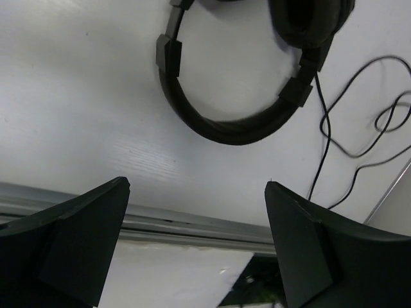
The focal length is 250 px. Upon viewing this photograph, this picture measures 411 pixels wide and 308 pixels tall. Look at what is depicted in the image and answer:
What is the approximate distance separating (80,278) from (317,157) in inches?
13.88

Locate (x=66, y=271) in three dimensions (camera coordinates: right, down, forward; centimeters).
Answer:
(-4.9, 4.1, 8.8)

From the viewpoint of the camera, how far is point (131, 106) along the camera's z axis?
8.88 inches

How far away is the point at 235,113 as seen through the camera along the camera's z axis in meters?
0.277

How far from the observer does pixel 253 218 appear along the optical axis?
0.370 meters

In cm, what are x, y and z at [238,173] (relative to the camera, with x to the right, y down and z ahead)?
(4.1, 2.2, 31.7)

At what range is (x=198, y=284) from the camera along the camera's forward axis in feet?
1.226

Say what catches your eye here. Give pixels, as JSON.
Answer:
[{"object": "band", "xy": [225, 131]}]

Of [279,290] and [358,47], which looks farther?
[279,290]

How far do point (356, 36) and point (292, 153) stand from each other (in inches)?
6.39

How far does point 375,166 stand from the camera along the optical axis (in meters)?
0.462

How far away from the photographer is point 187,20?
21.5 centimetres

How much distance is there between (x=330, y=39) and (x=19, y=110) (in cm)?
27.6

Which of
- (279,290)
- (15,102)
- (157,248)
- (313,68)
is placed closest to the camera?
(15,102)

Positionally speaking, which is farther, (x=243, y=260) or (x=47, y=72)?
(x=243, y=260)

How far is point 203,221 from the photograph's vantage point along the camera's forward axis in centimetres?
33.0

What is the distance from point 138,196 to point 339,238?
0.230 m

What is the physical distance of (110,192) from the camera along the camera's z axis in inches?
5.02
